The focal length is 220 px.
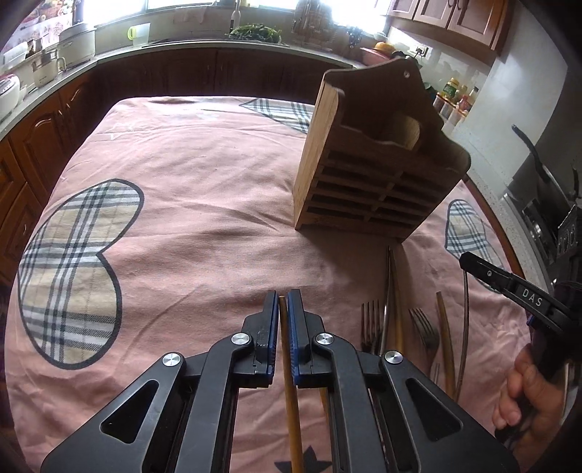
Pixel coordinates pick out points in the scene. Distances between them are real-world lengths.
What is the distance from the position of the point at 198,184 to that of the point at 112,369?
0.653 feet

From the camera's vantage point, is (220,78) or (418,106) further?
(220,78)

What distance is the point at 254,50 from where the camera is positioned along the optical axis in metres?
0.812

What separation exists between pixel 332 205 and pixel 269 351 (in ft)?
0.502

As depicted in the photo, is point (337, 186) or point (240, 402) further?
point (337, 186)

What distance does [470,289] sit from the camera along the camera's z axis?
0.739ft

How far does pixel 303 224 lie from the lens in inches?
8.65

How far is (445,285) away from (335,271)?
0.526ft

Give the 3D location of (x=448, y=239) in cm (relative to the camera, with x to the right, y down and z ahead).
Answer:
(25.6, 0.1, 27.2)

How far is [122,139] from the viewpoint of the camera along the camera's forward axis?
0.255 metres

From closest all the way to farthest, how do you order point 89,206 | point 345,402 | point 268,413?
point 345,402
point 268,413
point 89,206

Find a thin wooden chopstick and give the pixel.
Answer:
[290,381]

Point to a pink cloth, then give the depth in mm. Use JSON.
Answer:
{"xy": [204, 203], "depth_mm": 215}

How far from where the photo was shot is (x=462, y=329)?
0.614ft

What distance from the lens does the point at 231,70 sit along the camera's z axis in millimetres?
892

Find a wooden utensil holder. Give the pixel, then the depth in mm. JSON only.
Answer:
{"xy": [367, 160], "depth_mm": 155}

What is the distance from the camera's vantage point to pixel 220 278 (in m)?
0.174

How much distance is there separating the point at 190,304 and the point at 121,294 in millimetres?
61

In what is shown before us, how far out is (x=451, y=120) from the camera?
2.325 feet

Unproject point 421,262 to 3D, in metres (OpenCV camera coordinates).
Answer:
(0.173, 0.029, 0.234)
